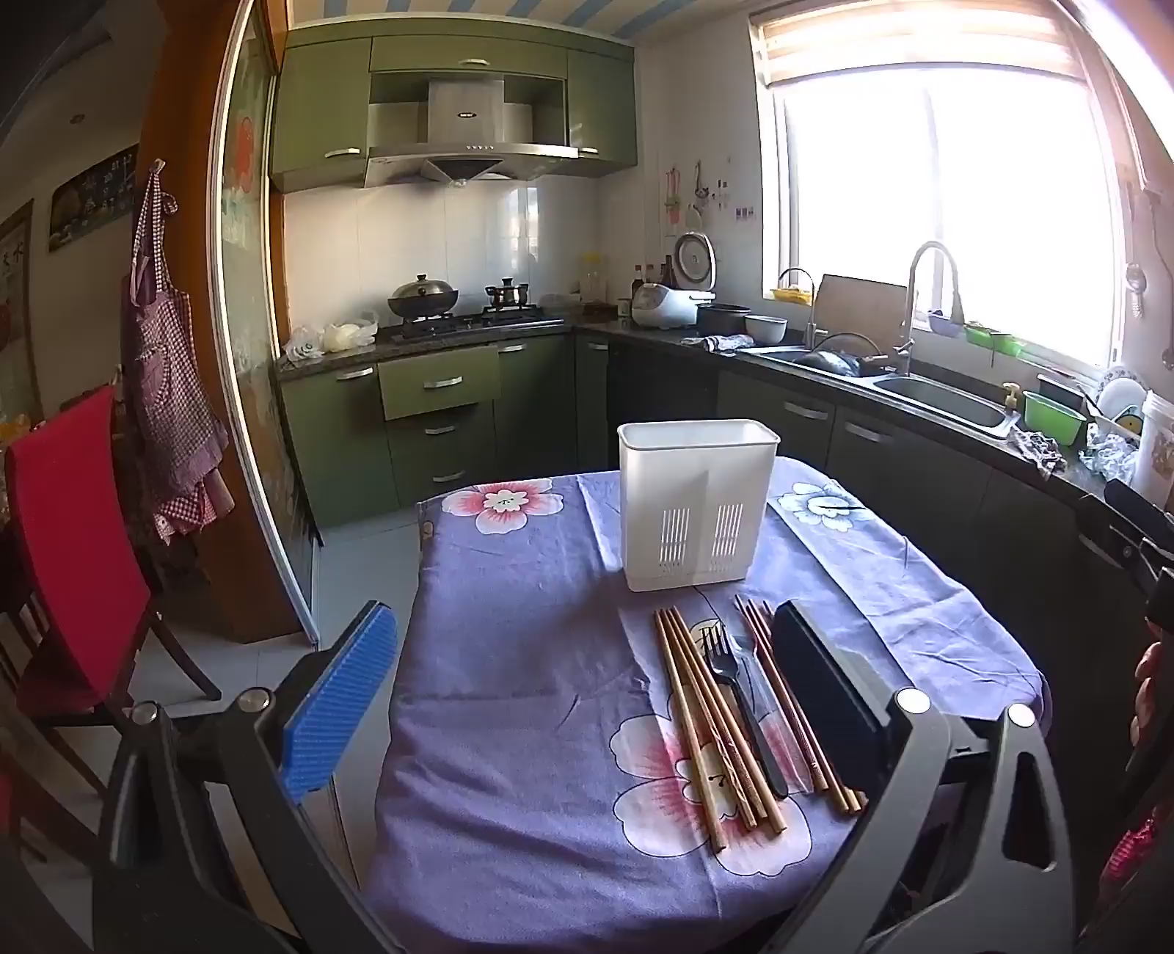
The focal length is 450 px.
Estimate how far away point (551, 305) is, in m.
2.38
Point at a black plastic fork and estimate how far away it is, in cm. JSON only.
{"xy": [719, 657], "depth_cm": 35.5}
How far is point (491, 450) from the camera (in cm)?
198.1
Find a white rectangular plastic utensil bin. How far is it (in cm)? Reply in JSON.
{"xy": [695, 481], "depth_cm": 38.8}
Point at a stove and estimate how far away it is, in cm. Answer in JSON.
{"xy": [519, 312], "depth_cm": 207.0}
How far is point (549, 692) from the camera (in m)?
0.33
